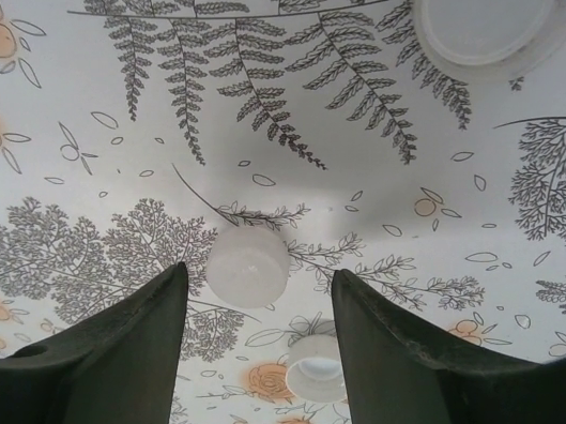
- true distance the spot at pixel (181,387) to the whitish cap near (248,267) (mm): 103
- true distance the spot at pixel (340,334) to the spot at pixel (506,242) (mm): 75
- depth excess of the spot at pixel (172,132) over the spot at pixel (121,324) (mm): 58
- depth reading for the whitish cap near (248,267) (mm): 154
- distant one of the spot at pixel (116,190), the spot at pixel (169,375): spot at pixel (116,190)
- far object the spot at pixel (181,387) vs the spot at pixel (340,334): spot at pixel (181,387)
